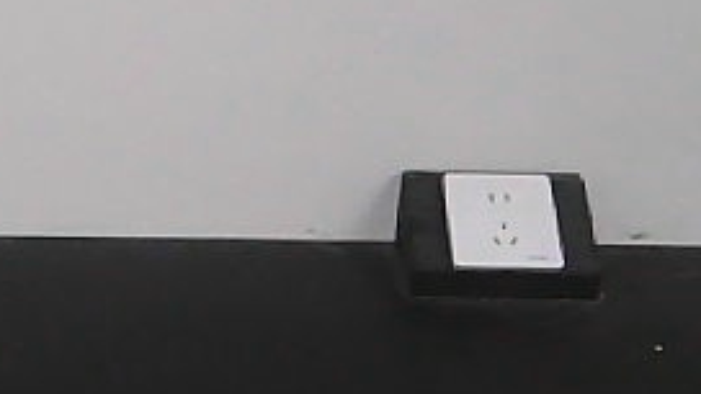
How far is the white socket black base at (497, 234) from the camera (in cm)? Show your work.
True size ≈ 10.5 cm
Edge pixels: (497, 171), (497, 297)
Size in the image = 297 - 171 = 126 px
Focal length ≈ 1270 px
Distance from the camera = focal length × true size / size in the image = 1270 × 10.5 / 126 = 105.8 cm
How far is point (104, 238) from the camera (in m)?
1.090
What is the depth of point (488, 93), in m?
1.020
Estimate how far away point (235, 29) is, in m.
1.012
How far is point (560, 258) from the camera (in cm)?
99.2
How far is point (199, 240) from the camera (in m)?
1.082
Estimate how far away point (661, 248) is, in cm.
108.1
